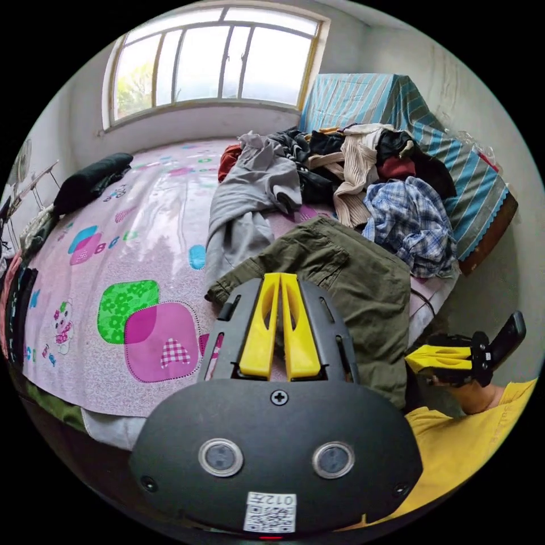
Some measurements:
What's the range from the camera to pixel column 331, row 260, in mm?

Around 302mm.

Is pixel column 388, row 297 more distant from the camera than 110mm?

Yes.

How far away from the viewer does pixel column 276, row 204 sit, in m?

It's about 0.46m away.

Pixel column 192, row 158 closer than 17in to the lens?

No.

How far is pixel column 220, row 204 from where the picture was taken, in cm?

It's 39cm away.

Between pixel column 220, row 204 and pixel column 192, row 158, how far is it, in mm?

Straight line: 825mm.

